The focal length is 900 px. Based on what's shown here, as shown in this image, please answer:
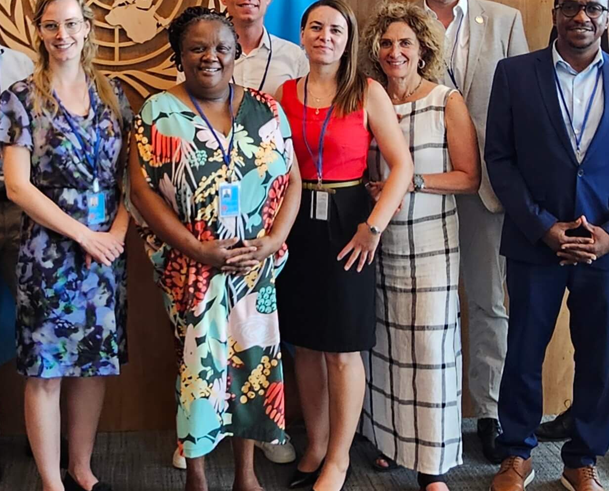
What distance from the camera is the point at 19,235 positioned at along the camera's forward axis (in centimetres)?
280

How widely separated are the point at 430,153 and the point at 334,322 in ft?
2.09

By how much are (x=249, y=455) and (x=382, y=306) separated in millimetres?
651

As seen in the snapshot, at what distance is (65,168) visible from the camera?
2.63m

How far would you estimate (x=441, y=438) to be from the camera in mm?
3021

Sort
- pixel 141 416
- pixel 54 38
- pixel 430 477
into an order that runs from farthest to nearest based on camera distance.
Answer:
pixel 141 416 → pixel 430 477 → pixel 54 38

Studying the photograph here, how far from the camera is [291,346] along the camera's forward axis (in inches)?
134

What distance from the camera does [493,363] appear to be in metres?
3.59

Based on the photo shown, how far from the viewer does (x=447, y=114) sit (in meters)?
2.98

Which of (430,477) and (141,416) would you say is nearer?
(430,477)

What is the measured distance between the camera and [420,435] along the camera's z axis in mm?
3040

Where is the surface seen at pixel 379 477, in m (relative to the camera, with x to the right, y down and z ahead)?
(0.26, 0.82, 3.26)

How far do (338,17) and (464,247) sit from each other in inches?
46.4

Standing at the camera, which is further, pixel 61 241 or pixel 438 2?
pixel 438 2

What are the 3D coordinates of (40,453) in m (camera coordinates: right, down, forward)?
(-0.80, 0.63, 2.77)

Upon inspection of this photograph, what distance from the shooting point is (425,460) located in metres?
3.03

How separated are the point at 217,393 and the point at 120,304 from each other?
0.42m

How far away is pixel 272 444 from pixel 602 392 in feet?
3.74

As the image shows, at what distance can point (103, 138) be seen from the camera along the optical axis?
2676 mm

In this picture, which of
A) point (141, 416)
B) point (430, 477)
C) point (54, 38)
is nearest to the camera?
point (54, 38)

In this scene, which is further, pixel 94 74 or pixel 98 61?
pixel 98 61

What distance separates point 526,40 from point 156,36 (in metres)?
1.48

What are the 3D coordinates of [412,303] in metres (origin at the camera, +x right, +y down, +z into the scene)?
(0.35, 0.19, 2.97)
